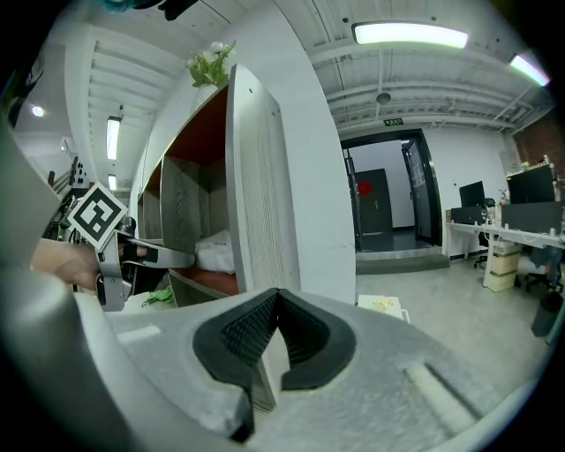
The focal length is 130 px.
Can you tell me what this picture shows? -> A fisheye view from a gripper with black fingertips shows an office with a tall grey shelf unit, an open dark-framed doorway, and desks with monitors on the right.
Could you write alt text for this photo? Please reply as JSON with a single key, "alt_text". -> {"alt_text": "Wide-angle gripper camera view of an office with a grey shelf unit, an open doorway and desks with monitors"}
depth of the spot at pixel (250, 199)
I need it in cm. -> Roughly 13.1 cm.
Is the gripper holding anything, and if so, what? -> Nothing that I can see.
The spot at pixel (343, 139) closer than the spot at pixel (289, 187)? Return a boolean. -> false
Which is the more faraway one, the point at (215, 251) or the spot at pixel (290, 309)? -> That's the point at (215, 251).
